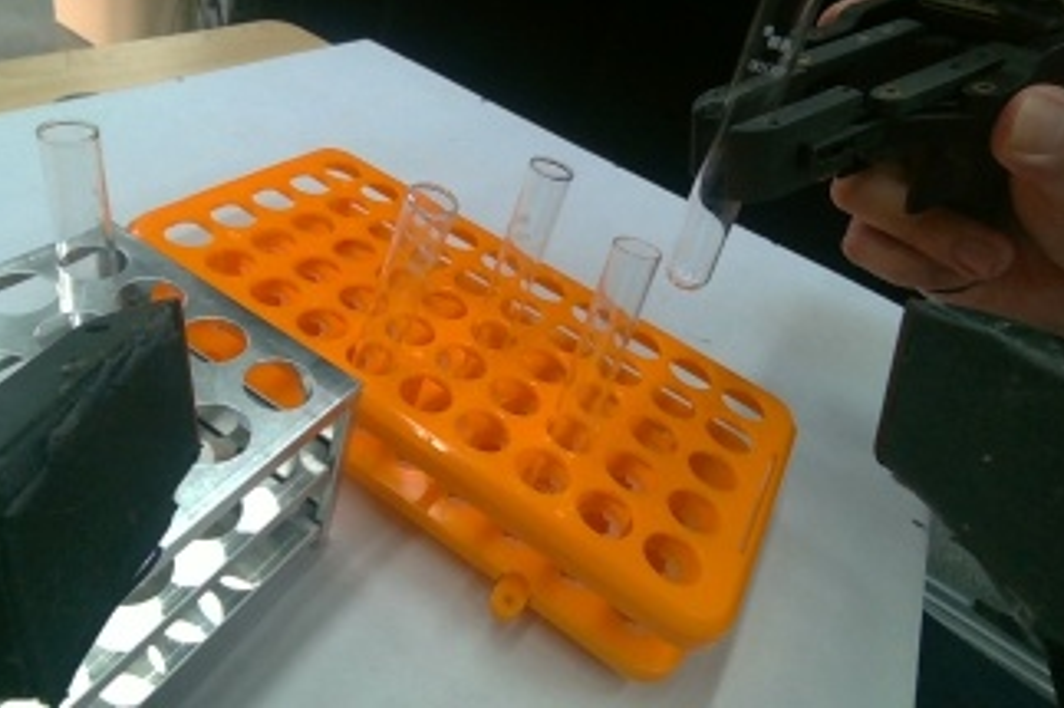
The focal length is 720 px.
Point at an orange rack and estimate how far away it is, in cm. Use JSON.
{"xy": [614, 531], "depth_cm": 22.0}
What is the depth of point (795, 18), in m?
0.189
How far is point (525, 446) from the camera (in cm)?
22.5
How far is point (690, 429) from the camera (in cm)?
25.1
